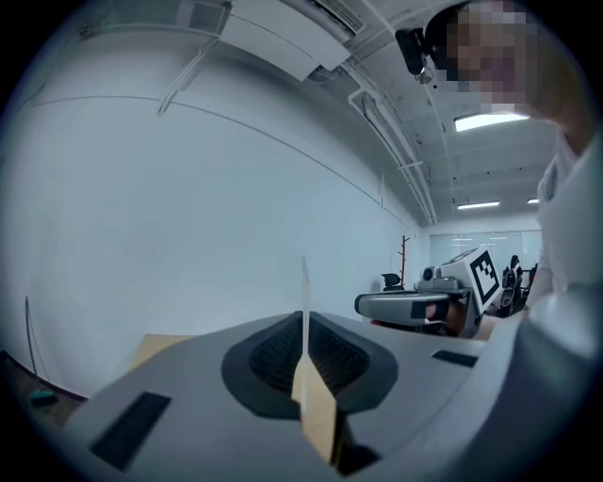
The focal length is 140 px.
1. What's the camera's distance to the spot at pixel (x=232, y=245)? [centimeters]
Approximately 74.6 cm
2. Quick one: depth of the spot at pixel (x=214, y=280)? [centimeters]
Approximately 68.0 cm
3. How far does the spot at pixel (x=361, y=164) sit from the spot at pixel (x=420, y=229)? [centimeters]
Approximately 381.9 cm
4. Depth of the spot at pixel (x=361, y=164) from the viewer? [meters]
Approximately 1.600 m
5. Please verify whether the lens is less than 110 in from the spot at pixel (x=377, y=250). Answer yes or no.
Yes
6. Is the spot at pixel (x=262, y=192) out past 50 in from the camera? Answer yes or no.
No
